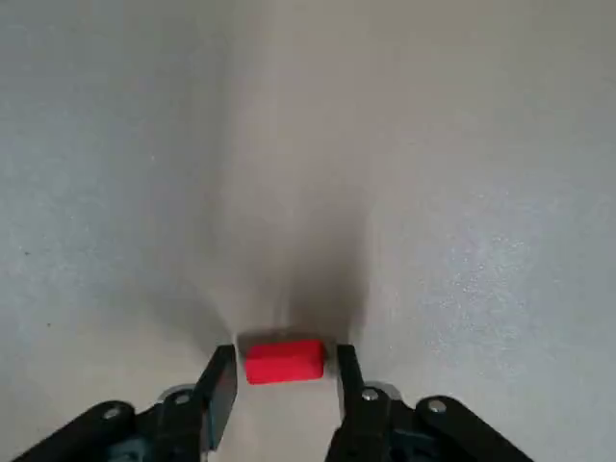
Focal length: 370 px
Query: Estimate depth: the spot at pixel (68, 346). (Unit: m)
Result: 0.163 m
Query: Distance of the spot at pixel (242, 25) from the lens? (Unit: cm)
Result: 13.5 cm
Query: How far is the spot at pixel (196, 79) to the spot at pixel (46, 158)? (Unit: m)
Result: 0.069 m
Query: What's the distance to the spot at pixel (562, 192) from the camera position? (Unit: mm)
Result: 141 mm
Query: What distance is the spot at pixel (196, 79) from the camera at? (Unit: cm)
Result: 14.0 cm
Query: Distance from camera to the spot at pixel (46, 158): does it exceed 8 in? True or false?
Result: false
